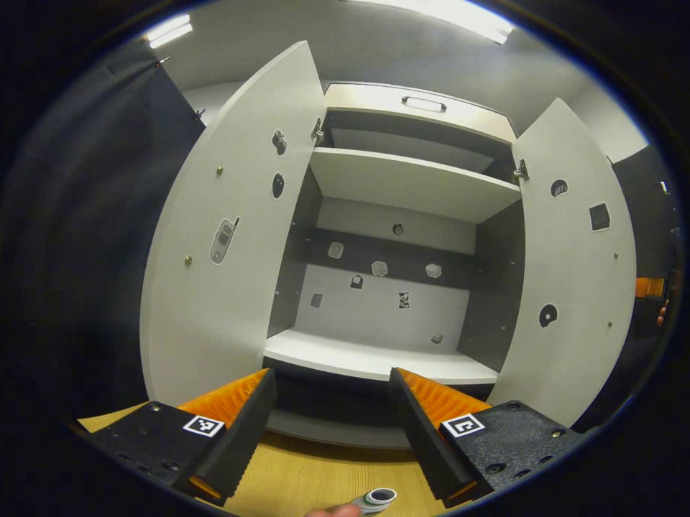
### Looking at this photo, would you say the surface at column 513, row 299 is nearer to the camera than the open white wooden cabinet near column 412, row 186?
yep

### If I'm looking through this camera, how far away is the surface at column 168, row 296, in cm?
Depth: 14.2 cm.

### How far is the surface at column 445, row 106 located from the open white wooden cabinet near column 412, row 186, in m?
Close to 0.280 m.

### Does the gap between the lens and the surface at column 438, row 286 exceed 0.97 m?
nope

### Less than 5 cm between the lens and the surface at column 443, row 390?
nope

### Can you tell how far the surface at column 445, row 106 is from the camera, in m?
It's about 0.422 m away.

